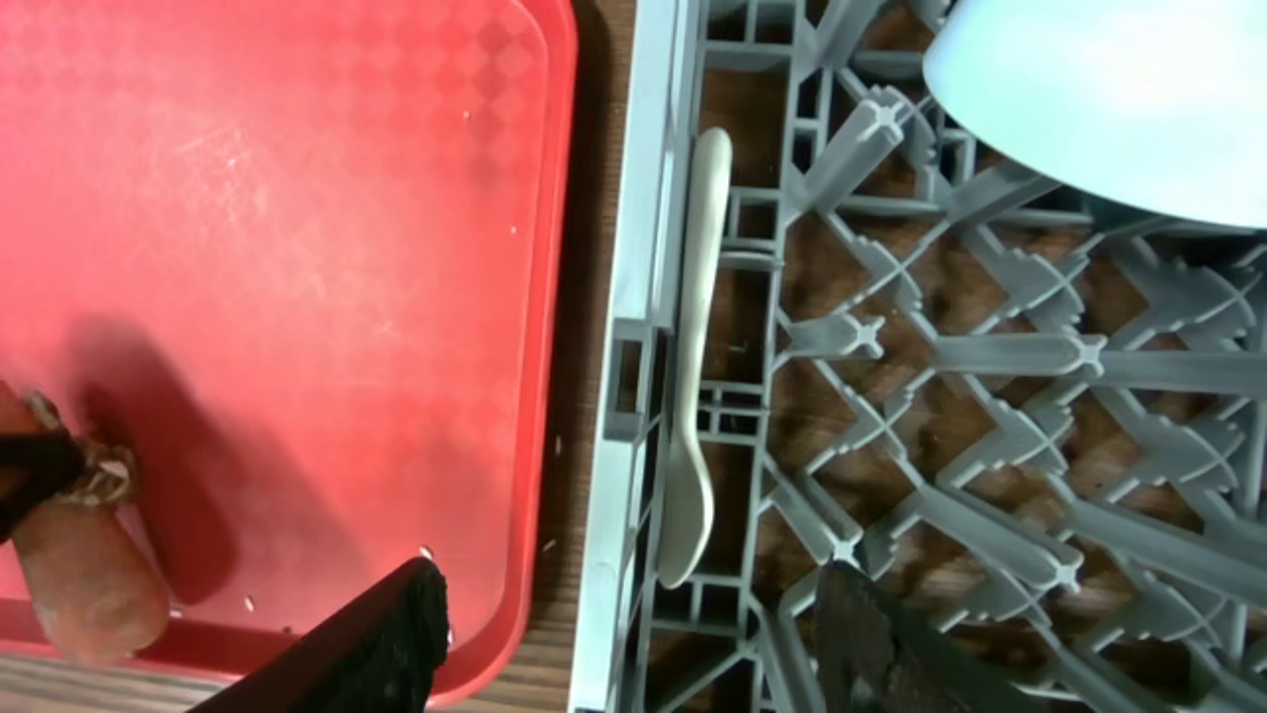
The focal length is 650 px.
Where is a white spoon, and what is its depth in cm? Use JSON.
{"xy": [687, 486], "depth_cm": 22.1}
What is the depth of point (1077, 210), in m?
0.22
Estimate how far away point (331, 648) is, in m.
0.07
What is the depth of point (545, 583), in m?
0.25
